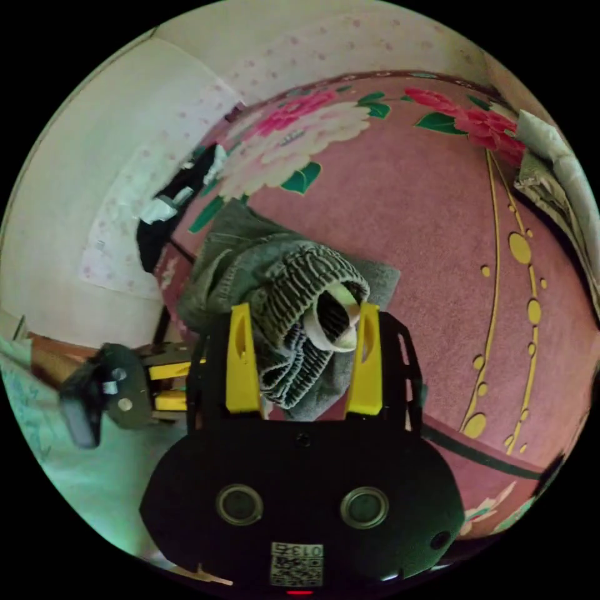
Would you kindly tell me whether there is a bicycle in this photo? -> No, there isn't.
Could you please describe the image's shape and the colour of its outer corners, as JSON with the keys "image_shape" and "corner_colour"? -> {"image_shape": "circular", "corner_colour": "black"}
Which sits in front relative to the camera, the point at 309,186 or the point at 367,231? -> The point at 367,231
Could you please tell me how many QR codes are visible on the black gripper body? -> There is one QR code on the black gripper body.
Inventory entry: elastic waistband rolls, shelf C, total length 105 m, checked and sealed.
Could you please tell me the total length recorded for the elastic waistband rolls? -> The recorded total length is 105 m.
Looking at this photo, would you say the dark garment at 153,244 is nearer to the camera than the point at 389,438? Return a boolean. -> False
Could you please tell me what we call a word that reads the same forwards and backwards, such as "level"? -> Such a word is called a palindrome.
